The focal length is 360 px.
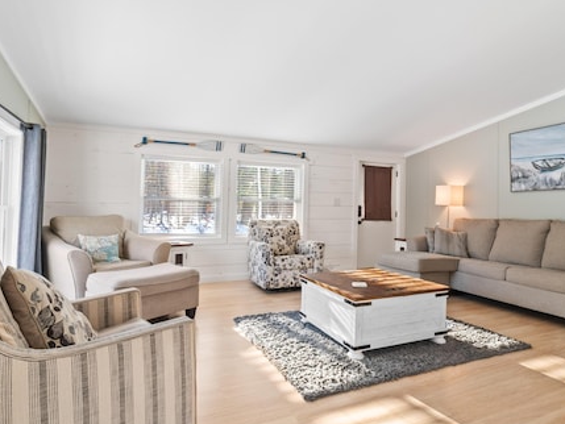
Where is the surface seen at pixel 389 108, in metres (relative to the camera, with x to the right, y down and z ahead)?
(1.30, -1.25, 4.48)

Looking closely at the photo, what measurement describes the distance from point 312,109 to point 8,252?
350cm

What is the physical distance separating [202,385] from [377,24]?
2890 millimetres

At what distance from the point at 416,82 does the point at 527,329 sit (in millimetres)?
2599

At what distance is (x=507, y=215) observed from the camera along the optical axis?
15.0 feet

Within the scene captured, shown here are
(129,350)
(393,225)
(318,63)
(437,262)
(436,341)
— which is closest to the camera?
(129,350)

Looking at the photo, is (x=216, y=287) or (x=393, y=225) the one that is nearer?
(x=216, y=287)

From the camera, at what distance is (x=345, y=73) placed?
3.63 meters

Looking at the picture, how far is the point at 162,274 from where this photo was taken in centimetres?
292

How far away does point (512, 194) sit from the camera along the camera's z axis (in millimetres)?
4540

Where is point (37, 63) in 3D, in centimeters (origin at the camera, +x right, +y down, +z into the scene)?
(-205, -123, 315)

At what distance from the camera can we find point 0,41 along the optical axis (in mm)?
2748

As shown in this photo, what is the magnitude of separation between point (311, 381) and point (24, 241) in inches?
118

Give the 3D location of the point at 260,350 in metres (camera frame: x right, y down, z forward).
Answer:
(-0.16, 1.00, 2.53)

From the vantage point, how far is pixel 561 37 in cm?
319

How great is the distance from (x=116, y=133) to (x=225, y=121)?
4.58 feet

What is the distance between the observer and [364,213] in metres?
6.08

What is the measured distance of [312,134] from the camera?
523cm

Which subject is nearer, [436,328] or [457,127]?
[436,328]

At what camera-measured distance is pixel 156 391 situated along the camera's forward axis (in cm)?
125

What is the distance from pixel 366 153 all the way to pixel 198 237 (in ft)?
10.0

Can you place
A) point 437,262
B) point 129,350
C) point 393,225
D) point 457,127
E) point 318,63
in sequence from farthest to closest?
1. point 393,225
2. point 457,127
3. point 437,262
4. point 318,63
5. point 129,350

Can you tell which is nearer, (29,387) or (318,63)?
(29,387)
